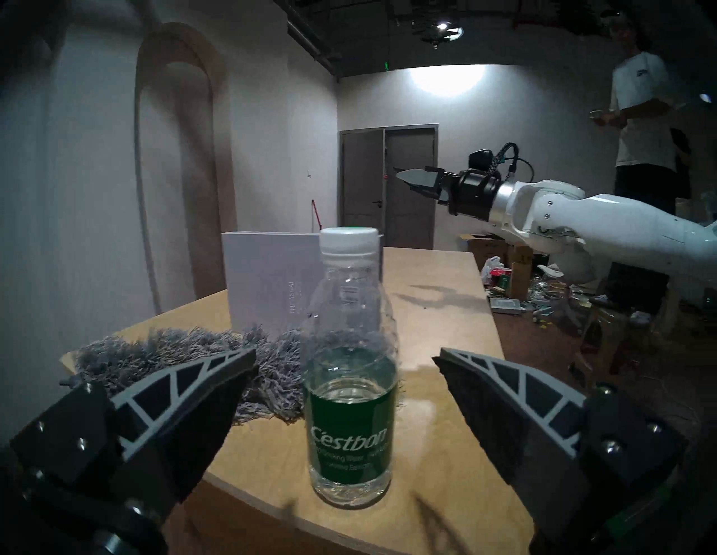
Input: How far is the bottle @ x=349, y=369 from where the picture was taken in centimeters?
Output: 14.2 cm
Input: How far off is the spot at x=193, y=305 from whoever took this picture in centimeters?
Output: 54.0 cm
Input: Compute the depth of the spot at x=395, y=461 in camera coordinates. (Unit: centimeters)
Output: 20.7 cm
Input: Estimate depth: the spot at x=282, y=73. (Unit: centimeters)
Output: 244.2 cm
